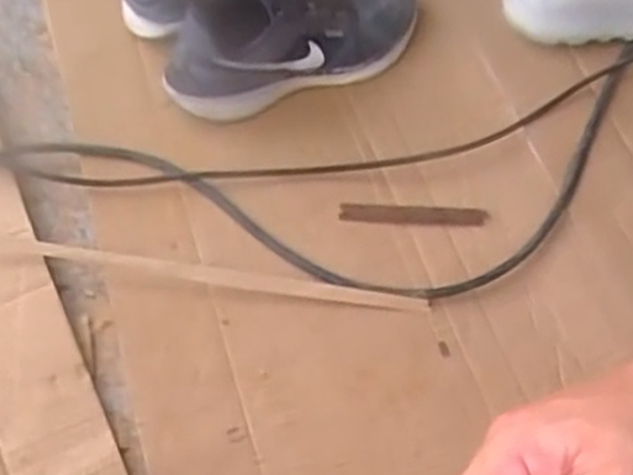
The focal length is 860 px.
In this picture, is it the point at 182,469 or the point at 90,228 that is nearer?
the point at 182,469

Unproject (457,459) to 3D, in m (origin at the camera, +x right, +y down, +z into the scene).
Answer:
(0.114, 0.181, 0.687)

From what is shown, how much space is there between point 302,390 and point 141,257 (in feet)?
0.622

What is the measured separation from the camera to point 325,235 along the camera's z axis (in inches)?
32.27

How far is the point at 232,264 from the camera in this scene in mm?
769

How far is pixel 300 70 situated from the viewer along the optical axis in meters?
0.889

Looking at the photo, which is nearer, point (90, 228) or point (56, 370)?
point (56, 370)

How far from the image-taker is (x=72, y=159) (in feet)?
2.804

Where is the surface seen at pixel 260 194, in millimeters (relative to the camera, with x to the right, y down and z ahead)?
(-54, -41, 837)

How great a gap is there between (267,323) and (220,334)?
42mm

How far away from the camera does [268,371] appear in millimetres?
728

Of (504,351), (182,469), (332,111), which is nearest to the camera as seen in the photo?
(182,469)

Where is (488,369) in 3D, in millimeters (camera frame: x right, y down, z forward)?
(149, 115, 738)

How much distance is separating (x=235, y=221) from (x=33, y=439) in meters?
0.265

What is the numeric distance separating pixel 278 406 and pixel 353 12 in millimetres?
427

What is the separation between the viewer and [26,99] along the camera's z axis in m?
0.899

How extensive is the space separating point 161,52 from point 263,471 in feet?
1.567

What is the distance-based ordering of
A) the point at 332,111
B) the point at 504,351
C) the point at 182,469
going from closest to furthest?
the point at 182,469
the point at 504,351
the point at 332,111

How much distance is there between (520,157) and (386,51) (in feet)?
0.628

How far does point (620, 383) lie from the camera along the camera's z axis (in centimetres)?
35.6

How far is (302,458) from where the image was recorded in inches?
27.02

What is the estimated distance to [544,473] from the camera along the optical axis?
1.134ft

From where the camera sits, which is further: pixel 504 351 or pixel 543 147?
pixel 543 147
